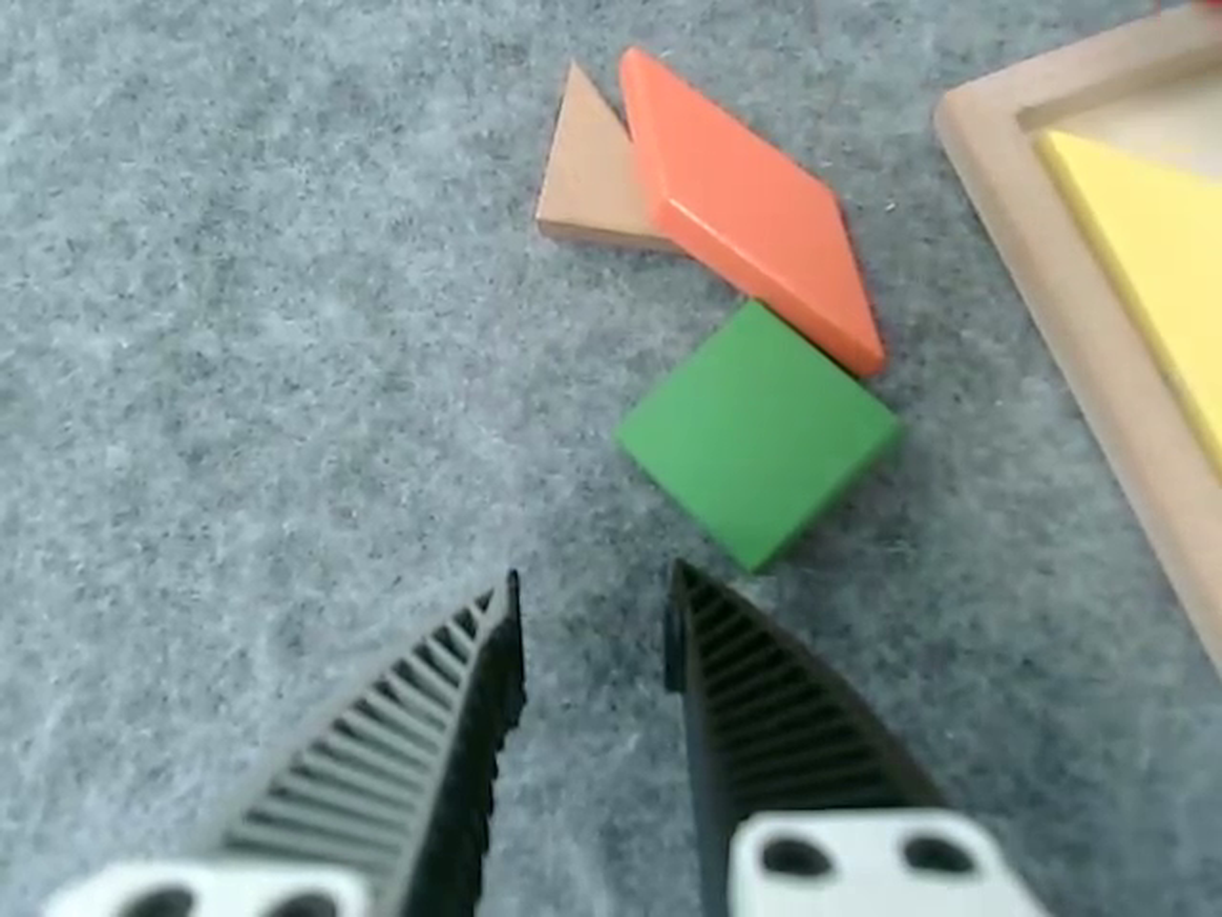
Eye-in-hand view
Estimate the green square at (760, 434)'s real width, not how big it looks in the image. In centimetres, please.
3.4 cm
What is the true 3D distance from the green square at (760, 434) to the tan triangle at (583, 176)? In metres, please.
0.059 m
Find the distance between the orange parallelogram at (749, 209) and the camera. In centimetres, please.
14.9 cm
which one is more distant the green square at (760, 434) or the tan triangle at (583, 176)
The tan triangle
